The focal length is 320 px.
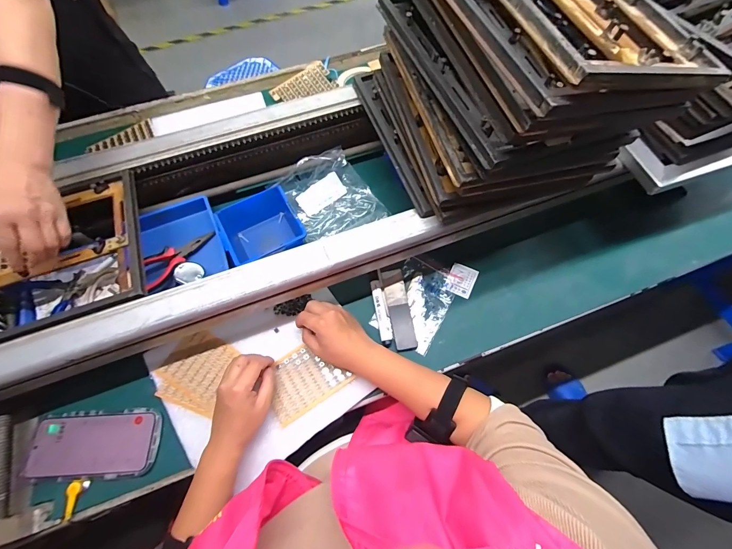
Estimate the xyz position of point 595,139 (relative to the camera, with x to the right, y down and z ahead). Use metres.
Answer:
(0.267, -0.156, 0.371)

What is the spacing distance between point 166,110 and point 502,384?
3.926ft

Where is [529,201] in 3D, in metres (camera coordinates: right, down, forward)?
(0.235, -0.106, 0.461)

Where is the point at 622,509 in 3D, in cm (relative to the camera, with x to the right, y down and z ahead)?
(19.7, 18.1, 24.5)

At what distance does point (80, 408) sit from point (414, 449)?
0.491 m

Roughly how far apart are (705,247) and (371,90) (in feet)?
2.093

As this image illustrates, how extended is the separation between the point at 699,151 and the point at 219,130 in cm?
74.1

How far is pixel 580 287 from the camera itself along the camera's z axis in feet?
1.772

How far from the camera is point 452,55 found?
1.186 feet

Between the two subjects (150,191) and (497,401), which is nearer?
(497,401)

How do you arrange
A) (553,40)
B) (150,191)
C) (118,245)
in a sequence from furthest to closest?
(150,191), (118,245), (553,40)

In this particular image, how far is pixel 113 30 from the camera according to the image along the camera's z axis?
0.657 m

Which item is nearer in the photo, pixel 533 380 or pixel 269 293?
pixel 269 293

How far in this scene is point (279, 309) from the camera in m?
0.509

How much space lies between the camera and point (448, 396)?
40.6 centimetres

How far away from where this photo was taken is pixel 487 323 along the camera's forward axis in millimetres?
509

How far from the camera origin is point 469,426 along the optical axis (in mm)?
383

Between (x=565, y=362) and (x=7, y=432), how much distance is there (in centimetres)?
132.0

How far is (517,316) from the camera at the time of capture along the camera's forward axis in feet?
1.692

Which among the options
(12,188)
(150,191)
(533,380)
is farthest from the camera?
(533,380)

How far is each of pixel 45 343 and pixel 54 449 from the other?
16.9cm

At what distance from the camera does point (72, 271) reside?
54.2 centimetres

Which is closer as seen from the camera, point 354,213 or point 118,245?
point 118,245
